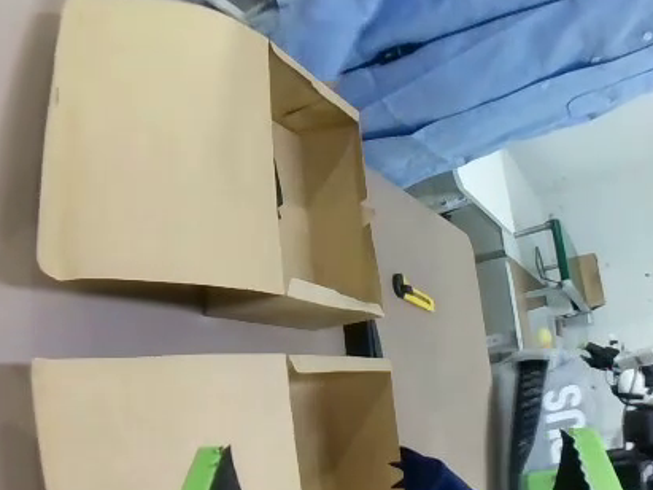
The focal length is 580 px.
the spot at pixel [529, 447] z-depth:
43.2 centimetres
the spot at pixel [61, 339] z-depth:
35.7 centimetres
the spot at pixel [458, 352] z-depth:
100.5 centimetres
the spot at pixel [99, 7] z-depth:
40.4 centimetres
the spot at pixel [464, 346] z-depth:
105.0 centimetres
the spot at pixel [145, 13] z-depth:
42.4 centimetres
